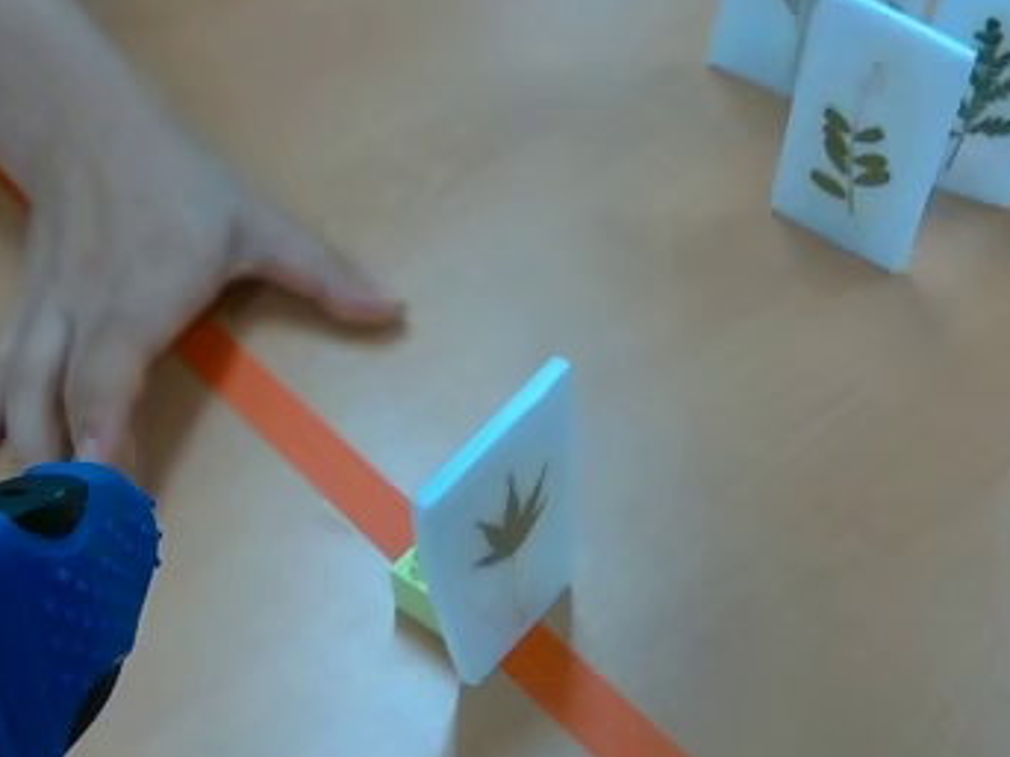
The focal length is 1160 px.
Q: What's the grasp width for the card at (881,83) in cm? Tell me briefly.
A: Around 5.9 cm, I'd say.
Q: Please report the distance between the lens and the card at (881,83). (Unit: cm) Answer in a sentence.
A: It's roughly 41.8 cm from the lens.
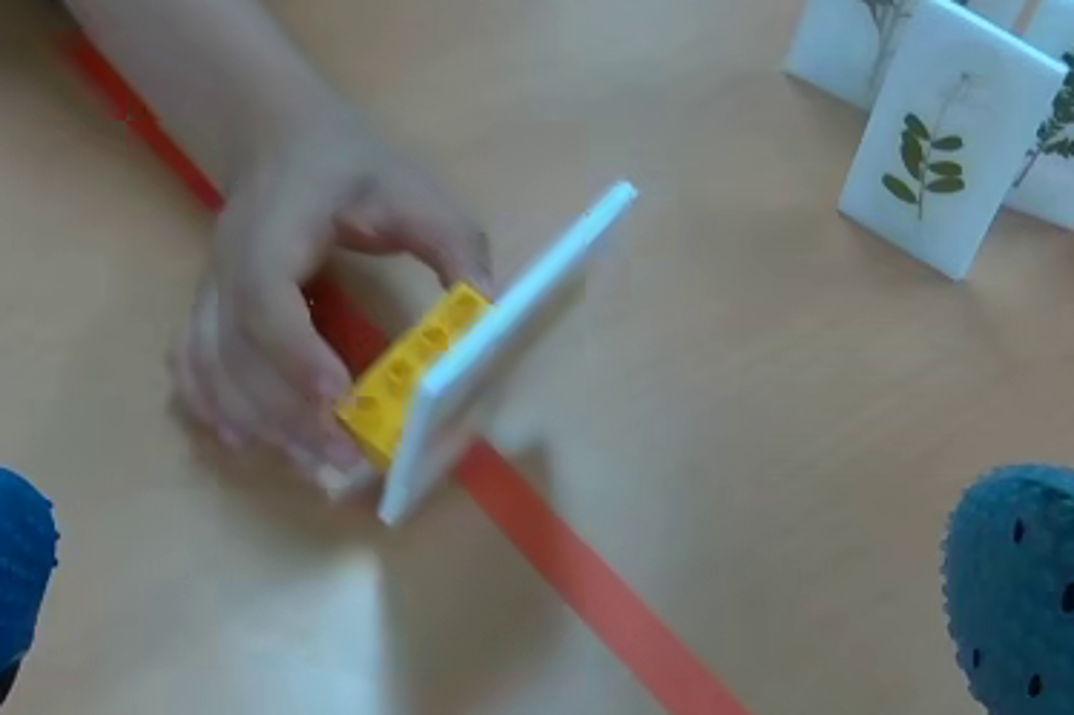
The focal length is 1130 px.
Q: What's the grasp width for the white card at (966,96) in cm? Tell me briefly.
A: Around 6.0 cm, I'd say.
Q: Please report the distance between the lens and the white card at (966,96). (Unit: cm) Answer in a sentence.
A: It's roughly 42.5 cm from the lens.
